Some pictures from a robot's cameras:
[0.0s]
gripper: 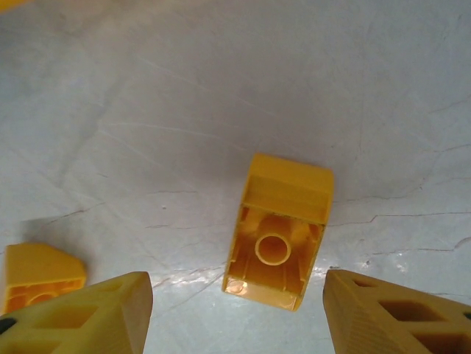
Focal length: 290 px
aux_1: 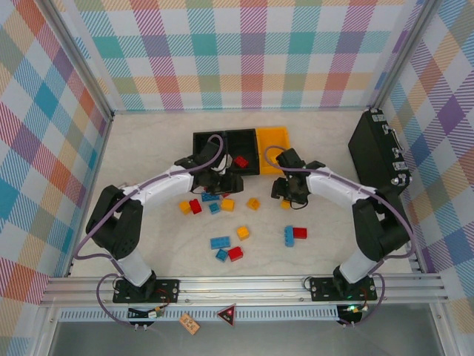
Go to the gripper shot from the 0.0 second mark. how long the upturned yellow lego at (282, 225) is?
close to 0.059 metres
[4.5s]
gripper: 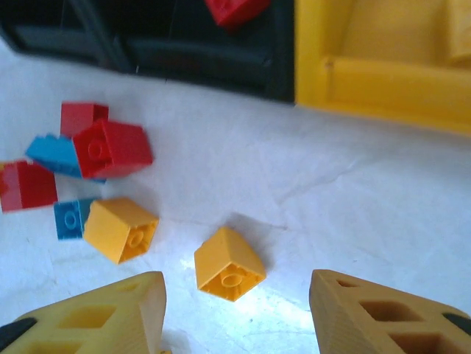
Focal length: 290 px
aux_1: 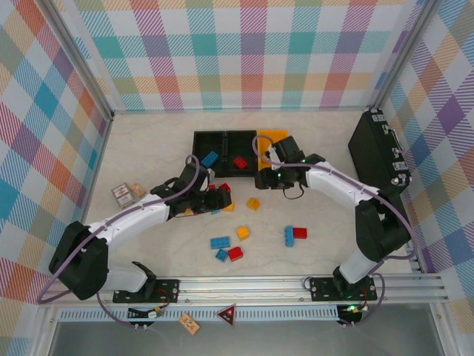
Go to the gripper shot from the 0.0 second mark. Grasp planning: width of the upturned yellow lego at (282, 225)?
0.031 metres or so.
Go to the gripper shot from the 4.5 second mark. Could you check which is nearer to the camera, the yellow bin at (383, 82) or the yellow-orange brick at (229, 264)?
The yellow bin, by the look of it.
